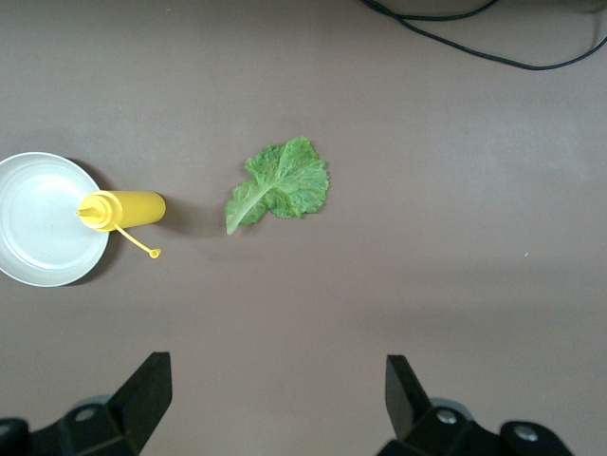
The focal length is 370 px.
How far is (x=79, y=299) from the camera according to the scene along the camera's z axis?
573 millimetres

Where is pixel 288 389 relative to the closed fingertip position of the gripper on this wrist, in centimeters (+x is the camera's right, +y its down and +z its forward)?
(-1.7, 19.7, 42.4)

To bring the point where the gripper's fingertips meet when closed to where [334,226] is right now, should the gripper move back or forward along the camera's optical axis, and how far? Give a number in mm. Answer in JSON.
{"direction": "forward", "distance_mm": 395}

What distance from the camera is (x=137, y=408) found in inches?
4.74

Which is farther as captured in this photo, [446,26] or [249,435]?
[249,435]

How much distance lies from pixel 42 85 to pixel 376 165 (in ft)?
1.665

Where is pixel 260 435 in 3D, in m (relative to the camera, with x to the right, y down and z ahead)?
(-0.075, 0.337, 0.597)

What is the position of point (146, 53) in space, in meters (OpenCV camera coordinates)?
(-0.232, -0.256, 0.531)

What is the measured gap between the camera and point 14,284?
571mm

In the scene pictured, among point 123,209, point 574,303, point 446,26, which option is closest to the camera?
point 123,209

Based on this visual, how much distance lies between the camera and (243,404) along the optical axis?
0.591 meters

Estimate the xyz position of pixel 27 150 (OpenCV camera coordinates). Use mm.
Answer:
(-420, -119, 547)

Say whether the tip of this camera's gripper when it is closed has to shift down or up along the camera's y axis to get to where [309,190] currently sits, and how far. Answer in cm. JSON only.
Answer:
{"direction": "up", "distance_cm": 11.7}

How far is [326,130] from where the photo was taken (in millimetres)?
543

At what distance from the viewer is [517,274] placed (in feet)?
1.853

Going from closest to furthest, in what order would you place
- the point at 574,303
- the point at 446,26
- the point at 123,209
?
the point at 123,209 < the point at 446,26 < the point at 574,303

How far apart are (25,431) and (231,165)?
0.472 metres

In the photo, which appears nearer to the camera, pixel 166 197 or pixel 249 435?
pixel 166 197

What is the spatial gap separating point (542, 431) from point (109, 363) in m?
0.639

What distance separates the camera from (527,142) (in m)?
0.542

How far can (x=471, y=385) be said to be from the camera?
0.585m

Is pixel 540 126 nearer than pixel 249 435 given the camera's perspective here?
Yes

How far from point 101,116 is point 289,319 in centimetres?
41.8

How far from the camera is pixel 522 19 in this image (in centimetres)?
52.3

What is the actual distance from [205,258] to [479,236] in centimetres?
42.1

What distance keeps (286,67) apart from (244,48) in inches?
2.65

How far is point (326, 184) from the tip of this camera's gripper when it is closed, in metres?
0.404
